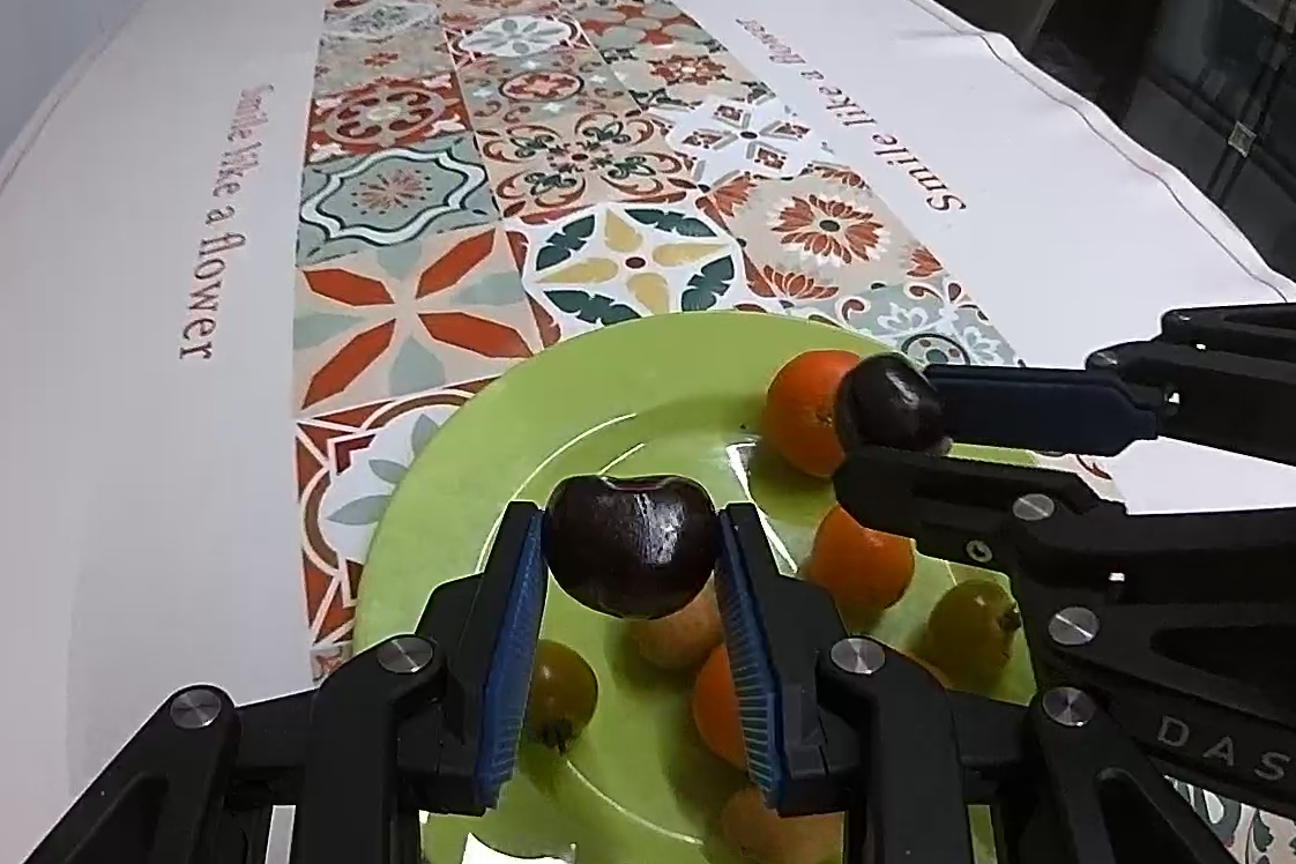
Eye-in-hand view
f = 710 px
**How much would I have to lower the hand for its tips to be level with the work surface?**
3.2in.

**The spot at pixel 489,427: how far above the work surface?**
0.8in.

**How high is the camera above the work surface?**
7.9in.

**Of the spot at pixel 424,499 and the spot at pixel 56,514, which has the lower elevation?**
The spot at pixel 56,514.

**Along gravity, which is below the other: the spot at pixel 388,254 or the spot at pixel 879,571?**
The spot at pixel 388,254.

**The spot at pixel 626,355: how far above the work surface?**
0.8in.

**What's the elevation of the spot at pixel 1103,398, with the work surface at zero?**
4.3in.

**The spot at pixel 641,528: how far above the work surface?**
3.9in.

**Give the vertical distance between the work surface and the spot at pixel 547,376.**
0.9in.

